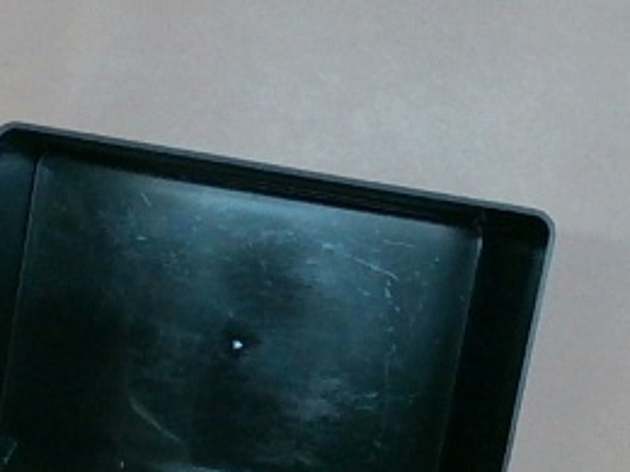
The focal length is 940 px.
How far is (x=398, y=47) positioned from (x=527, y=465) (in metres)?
0.30

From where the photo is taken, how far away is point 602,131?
653mm

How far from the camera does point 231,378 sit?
621 mm

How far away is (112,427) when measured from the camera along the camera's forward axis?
0.61 metres

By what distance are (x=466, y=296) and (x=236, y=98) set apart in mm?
201

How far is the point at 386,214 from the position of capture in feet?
2.05

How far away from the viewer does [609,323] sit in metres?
0.66

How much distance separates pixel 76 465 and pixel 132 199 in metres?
0.18

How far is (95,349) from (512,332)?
0.27 meters

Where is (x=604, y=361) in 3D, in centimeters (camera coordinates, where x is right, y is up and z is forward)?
(19.3, -8.6, 66.0)

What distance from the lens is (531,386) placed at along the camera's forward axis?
655mm

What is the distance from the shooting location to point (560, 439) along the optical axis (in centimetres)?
65.9

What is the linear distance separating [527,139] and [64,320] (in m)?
0.33

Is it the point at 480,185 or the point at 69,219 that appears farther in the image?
the point at 480,185

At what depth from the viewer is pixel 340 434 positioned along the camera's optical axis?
2.067 ft

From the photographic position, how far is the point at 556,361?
0.66 meters

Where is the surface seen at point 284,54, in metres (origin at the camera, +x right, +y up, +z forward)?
(-0.021, 0.120, 0.627)

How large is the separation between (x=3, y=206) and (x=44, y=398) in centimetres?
13.8

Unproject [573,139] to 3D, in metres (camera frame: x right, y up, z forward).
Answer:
(0.169, 0.064, 0.651)
